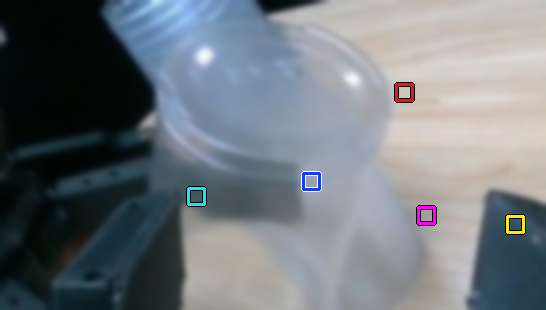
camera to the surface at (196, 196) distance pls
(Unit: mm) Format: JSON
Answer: {"result_mm": 109}
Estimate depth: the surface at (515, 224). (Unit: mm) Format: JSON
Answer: {"result_mm": 88}
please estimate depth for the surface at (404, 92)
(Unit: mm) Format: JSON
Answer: {"result_mm": 402}
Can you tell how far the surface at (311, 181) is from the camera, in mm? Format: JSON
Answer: {"result_mm": 98}
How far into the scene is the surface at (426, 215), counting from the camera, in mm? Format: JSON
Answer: {"result_mm": 294}
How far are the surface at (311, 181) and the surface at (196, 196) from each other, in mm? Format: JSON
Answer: {"result_mm": 26}
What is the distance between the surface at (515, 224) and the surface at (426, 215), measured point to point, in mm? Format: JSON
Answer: {"result_mm": 213}
